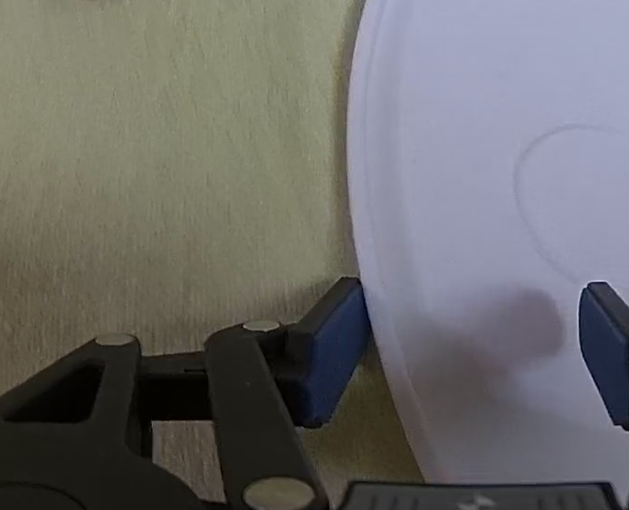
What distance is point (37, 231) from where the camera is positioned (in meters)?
0.177

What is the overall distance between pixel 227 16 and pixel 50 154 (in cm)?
7.5

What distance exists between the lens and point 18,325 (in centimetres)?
16.6

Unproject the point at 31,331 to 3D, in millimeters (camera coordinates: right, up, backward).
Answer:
(-74, -22, -166)

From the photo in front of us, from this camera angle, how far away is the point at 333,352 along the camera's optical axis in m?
0.124

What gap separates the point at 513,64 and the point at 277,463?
0.571ft

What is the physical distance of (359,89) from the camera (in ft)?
0.658

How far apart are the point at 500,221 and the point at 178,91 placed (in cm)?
10.3

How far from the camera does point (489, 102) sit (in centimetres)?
20.0

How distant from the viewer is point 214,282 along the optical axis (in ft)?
0.589

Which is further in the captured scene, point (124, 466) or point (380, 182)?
point (380, 182)

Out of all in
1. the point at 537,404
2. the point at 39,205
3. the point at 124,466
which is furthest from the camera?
the point at 39,205

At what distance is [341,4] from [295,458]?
0.613ft

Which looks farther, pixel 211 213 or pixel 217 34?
pixel 217 34

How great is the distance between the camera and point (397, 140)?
0.191m

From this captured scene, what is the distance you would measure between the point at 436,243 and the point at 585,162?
0.190ft

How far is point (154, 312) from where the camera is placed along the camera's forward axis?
0.570 ft

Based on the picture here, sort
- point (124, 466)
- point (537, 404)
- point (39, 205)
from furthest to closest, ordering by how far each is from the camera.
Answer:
point (39, 205) > point (537, 404) > point (124, 466)

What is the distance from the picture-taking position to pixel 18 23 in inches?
7.94

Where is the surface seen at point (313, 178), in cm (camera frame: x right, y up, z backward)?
(0.0, 2.2, -19.6)

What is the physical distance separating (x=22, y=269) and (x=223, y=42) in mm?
96

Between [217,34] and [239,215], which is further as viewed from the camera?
[217,34]

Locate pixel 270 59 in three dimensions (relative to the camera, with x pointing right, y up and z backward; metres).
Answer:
(-0.015, 0.061, -0.211)
